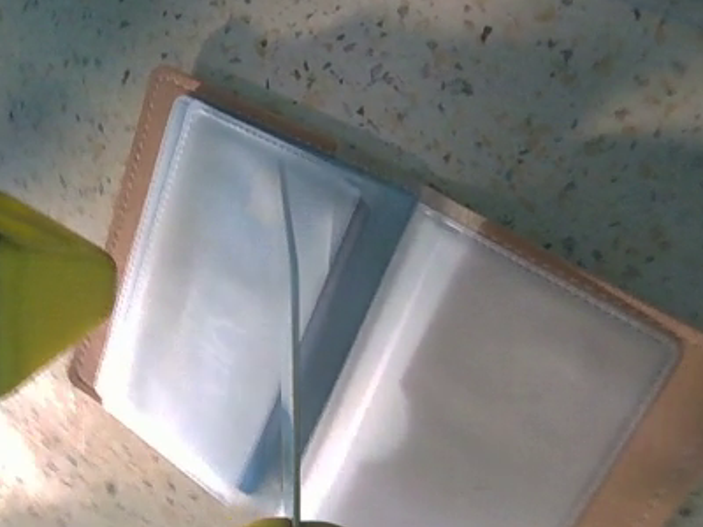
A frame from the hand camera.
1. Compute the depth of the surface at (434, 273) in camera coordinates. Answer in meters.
The surface at (434, 273) sits about 0.152m away.
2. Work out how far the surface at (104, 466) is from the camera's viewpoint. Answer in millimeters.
Depth: 220mm.
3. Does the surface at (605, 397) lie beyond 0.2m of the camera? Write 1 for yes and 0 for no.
0
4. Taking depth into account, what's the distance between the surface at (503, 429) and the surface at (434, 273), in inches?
Estimated: 1.4in.
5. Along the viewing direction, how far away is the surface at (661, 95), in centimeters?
Depth: 14.1cm.
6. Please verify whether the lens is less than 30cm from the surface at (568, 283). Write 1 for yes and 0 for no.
1
